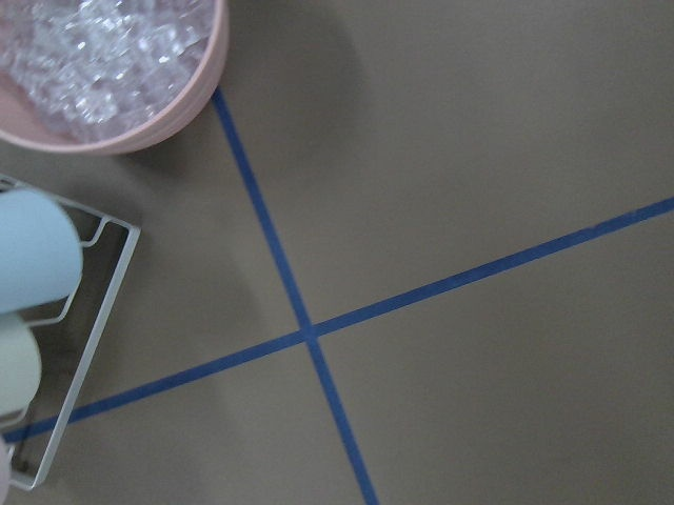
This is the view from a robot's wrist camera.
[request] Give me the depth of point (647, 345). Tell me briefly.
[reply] From the lens, point (647, 345) is about 14.6 in away.
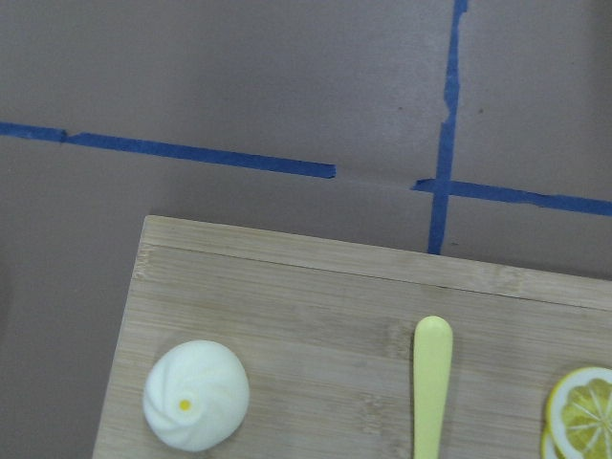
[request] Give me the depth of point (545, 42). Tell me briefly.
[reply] From the lens, point (545, 42) is about 12.1 in away.
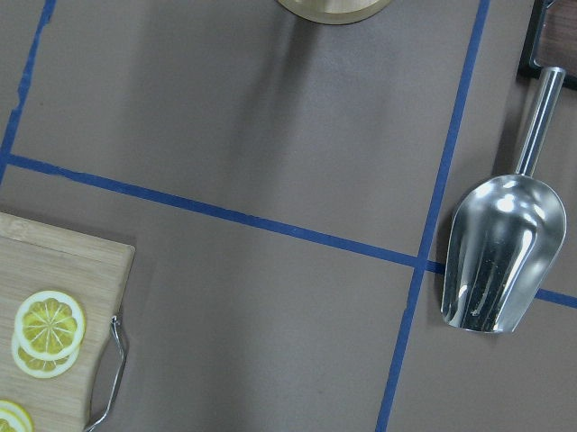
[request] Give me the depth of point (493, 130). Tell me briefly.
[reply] From the lens, point (493, 130) is about 15.8 in away.
